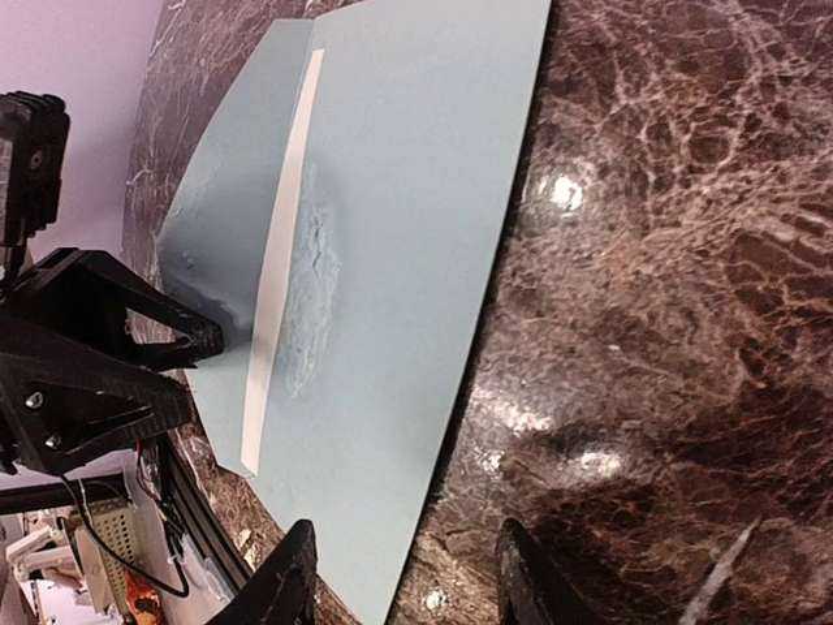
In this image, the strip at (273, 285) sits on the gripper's left.
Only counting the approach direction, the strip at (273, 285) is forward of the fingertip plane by 9.6 cm.
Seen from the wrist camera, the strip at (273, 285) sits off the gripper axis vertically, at 2.4 cm up.
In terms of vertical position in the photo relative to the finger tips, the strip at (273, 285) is further up.
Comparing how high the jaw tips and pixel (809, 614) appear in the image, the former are higher.
